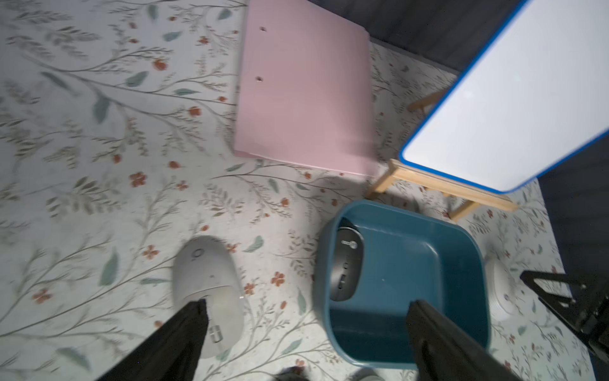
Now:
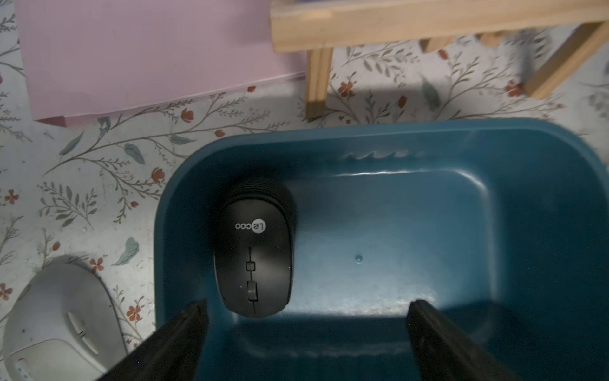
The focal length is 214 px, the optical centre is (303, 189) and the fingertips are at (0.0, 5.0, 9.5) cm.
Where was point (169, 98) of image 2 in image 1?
[304, 164]
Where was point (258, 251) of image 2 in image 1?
[351, 258]
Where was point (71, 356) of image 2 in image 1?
[234, 301]
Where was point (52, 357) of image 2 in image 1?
[226, 298]
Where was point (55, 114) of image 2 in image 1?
[245, 150]
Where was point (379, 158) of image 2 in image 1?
[400, 227]
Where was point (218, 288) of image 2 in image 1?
[330, 276]
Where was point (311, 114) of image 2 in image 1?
[368, 196]
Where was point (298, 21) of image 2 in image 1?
[404, 171]
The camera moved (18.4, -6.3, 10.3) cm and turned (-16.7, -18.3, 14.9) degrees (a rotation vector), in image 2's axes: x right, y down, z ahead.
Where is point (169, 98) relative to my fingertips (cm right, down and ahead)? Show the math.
Same point in image 1: (304, 164)
Lens distortion: small
Corrected for the turn = (304, 164) rotated by (16.7, 18.3, -14.9) degrees = (361, 85)
Shift in x = 361 − 169 = 192 px
Pixels from centre = 361 − 303 = 58 px
Depth = (focal length × move right − pixels from centre × move ahead) ÷ shift = (214 × 18.4 − 58 × 10.3) ÷ 192 = (3937.6 − 597.4) ÷ 192 = 3340.2 ÷ 192 = 17.4 cm
Right of the camera ≈ -11.0 cm
Down from the camera ≈ -7.0 cm
Offset = (right, down, depth) − fingertips = (-11.0, -7.0, 17.4) − (0.0, 5.0, 9.5) = (-11.0, -12.0, 7.9) cm
Would the fingertips close on that exact spot? no
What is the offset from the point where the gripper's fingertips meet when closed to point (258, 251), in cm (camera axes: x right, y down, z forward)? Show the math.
Same point in image 1: (351, 258)
Lens distortion: small
Corrected for the turn = (351, 258) rotated by (16.7, 18.3, -14.9) degrees = (437, 173)
Shift in x = 437 − 258 = 179 px
Pixels from centre = 437 − 303 = 134 px
Depth = (focal length × move right − pixels from centre × move ahead) ÷ shift = (214 × 18.4 − 134 × 10.3) ÷ 179 = (3937.6 − 1380.2) ÷ 179 = 2557.4 ÷ 179 = 14.3 cm
Right of the camera ≈ -3.0 cm
Down from the camera ≈ 3.8 cm
Offset = (right, down, depth) − fingertips = (-3.0, 3.8, 14.3) − (0.0, 5.0, 9.5) = (-3.0, -1.2, 4.8) cm
Would the fingertips close on that exact spot? no
